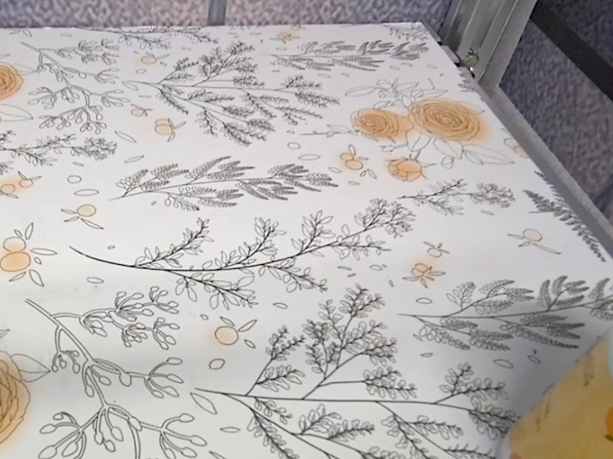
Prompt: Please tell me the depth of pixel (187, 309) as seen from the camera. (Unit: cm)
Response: Approx. 22.7 centimeters.

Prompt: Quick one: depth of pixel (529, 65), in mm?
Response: Approx. 494 millimeters.

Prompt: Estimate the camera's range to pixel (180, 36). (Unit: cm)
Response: Approx. 39.4 centimeters.

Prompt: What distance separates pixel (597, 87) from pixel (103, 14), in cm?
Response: Approx. 32.9 centimeters.

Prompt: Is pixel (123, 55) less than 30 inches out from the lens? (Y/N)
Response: Y.

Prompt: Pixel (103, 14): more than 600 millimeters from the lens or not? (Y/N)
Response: N.

